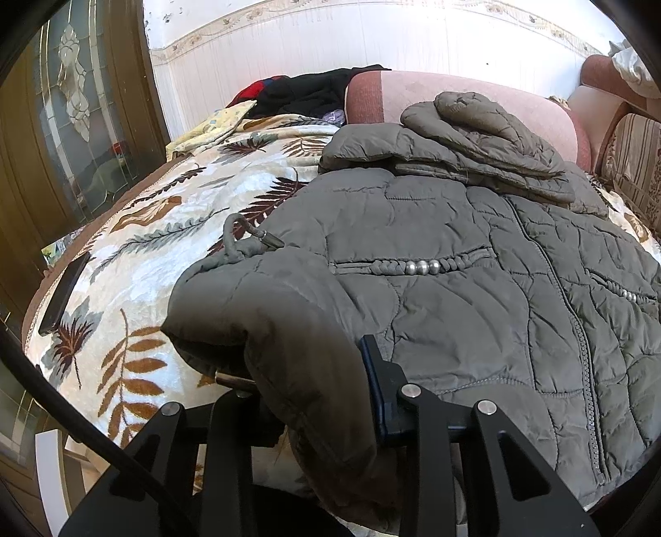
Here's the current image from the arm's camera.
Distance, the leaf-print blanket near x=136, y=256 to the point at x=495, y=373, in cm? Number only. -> 38.6
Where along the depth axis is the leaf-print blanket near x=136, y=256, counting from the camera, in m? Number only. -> 0.267
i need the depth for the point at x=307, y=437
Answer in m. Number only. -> 0.070
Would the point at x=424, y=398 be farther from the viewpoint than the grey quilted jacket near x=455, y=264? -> No
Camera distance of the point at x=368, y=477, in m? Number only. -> 0.065
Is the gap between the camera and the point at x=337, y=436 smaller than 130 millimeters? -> Yes
